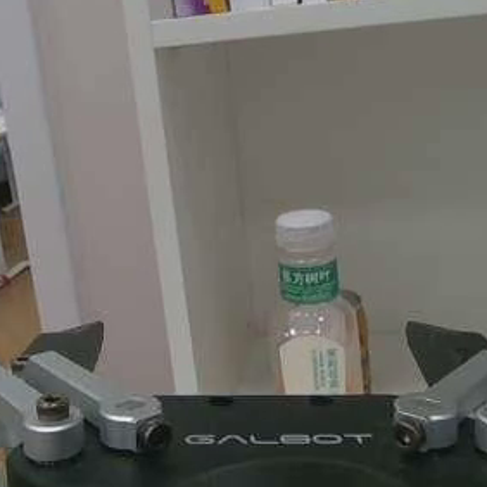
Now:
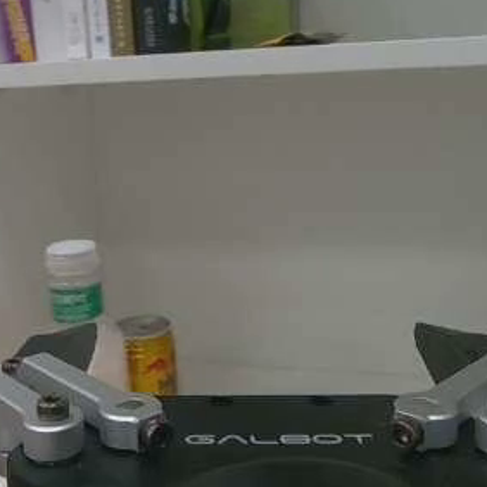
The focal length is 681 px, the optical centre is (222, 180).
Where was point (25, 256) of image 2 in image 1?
[204, 233]
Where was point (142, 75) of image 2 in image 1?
[400, 15]
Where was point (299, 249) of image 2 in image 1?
[468, 206]
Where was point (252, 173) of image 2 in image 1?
[416, 128]
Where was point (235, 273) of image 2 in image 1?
[396, 237]
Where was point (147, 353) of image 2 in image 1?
hidden
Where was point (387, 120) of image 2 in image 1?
out of view
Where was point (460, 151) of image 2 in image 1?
out of view
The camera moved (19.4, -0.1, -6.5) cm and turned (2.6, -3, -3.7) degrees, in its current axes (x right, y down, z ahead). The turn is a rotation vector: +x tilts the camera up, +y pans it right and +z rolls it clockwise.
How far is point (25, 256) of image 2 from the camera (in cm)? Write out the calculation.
Match in image 1: (204, 233)
Lens distortion: small
Without the rotation = (204, 233) rotated by (-2.6, 3, 3.7) degrees = (235, 264)
Parallax in x = 235 - 25 = 210 px
Pixels from centre = 235 - 222 = 13 px
Depth = (focal length × move right - pixels from centre × move ahead) / parallax = (681 × 19.4 - 13 × (-6.5)) / 210 = (13211.4 - (-84.5)) / 210 = 13295.9 / 210 = 63.3 cm
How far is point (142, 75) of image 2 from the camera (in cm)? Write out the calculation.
Match in image 1: (400, 15)
Lens distortion: small
Without the rotation = (400, 15) rotated by (-2.6, 3, 3.7) degrees = (446, 58)
Parallax in x = 446 - 142 = 304 px
Pixels from centre = 446 - 222 = 224 px
Depth = (focal length × move right - pixels from centre × move ahead) / parallax = (681 × 19.4 - 224 × (-6.5)) / 304 = (13211.4 - (-1456)) / 304 = 14667.4 / 304 = 48.2 cm
